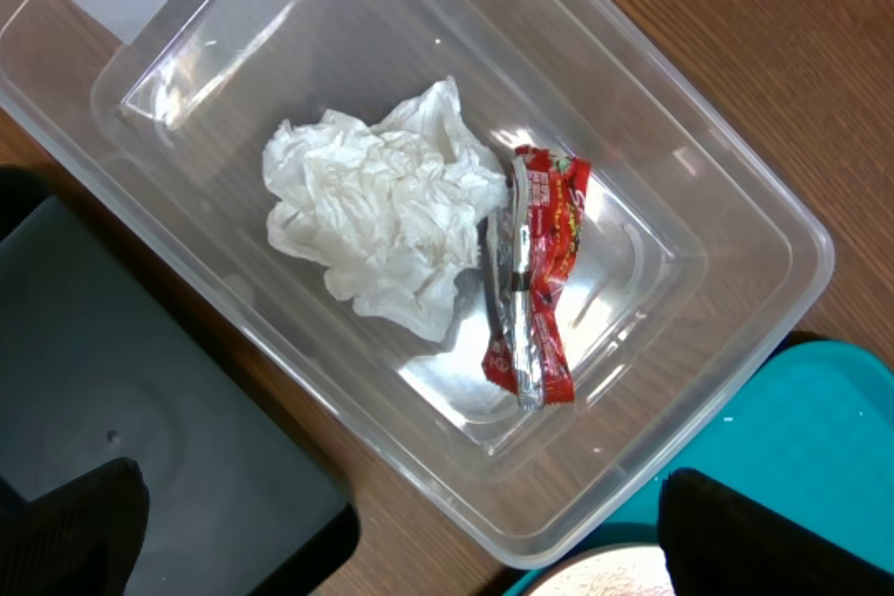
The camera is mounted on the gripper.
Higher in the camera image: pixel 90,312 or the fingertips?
Pixel 90,312 is higher in the camera image.
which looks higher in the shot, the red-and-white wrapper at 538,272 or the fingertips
In the shot, the red-and-white wrapper at 538,272 appears higher than the fingertips.
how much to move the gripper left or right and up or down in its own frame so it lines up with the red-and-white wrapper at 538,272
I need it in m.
It's 0.069 m to the right and 0.039 m down in the gripper's frame.
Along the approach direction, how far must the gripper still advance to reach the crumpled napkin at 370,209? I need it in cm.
Estimated 18.4 cm.
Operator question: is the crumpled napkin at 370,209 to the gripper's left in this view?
Yep.
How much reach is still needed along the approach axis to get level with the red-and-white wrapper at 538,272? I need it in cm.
Around 18.8 cm to go.
